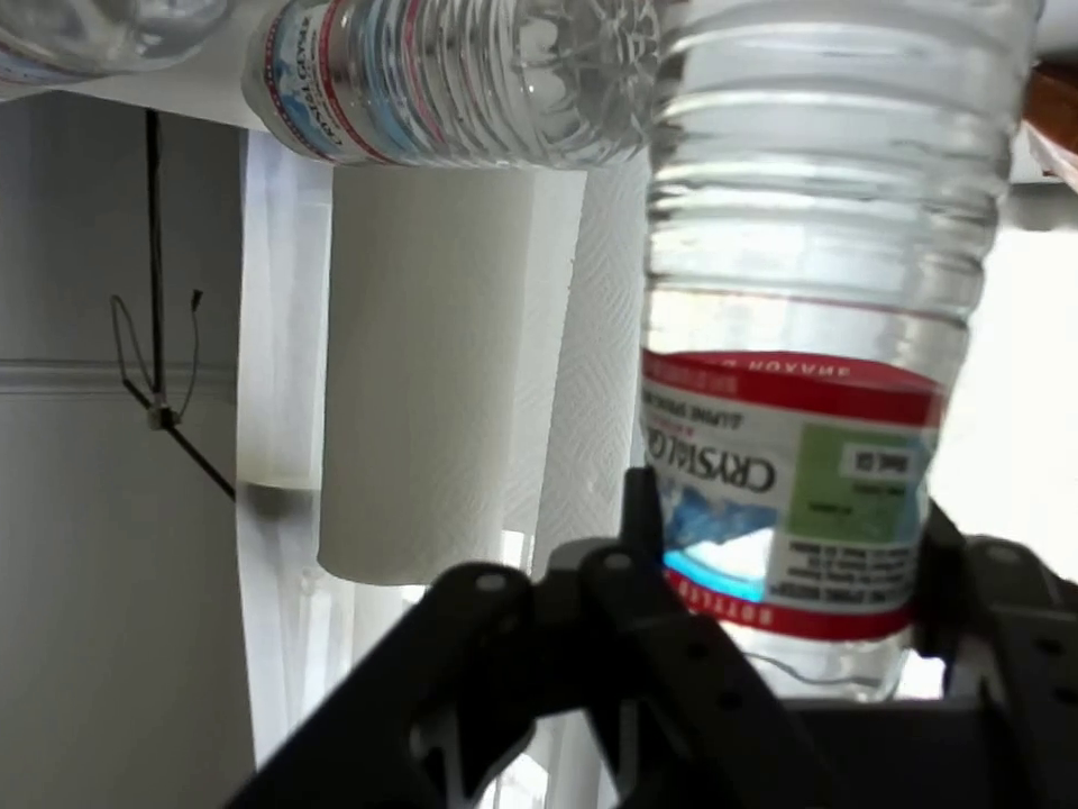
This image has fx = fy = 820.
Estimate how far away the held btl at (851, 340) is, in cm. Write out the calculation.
Real span ≈ 5.1 cm
Edge pixels: (645, 317), (965, 354)
Span in the image = √((965 - 645)² + (354 - 317)²) = 322 px
Depth = focal length · real span / span in the image = 820 · 5.1 / 322 = 13.0 cm
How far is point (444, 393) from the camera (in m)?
0.49
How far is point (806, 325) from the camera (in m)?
0.12
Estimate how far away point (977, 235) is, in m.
0.13
